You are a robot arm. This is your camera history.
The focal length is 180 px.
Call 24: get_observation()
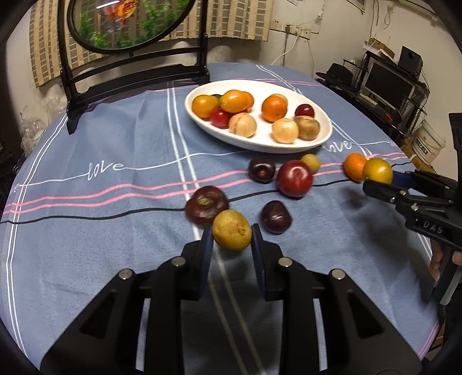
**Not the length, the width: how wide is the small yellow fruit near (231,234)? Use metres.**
I'd put it at 0.026 meters.

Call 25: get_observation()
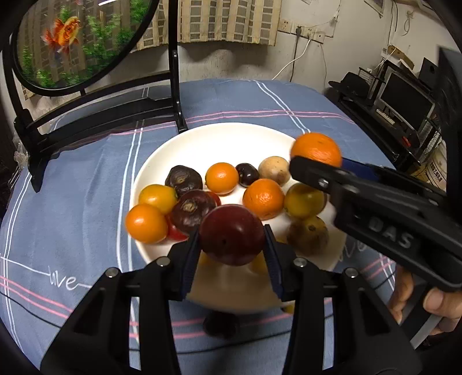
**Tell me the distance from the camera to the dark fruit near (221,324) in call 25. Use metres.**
0.114 meters, roughly.

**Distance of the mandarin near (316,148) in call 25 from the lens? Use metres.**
It's about 0.122 meters away.

